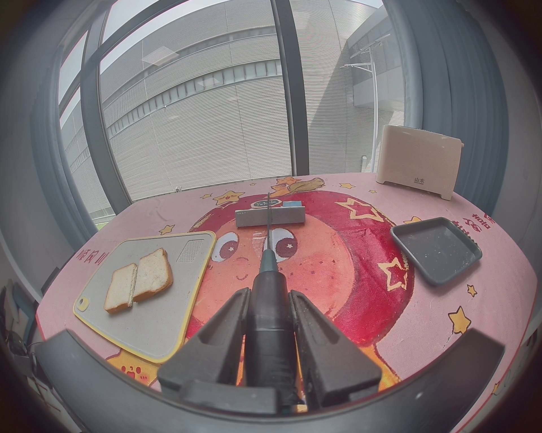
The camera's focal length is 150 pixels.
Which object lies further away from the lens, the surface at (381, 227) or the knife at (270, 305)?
The surface at (381, 227).
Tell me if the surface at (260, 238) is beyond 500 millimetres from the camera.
No.
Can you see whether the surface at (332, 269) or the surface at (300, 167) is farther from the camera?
The surface at (300, 167).
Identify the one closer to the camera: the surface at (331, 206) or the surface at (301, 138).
The surface at (331, 206).
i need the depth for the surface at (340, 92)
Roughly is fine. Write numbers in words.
Six hundred forty-five millimetres.
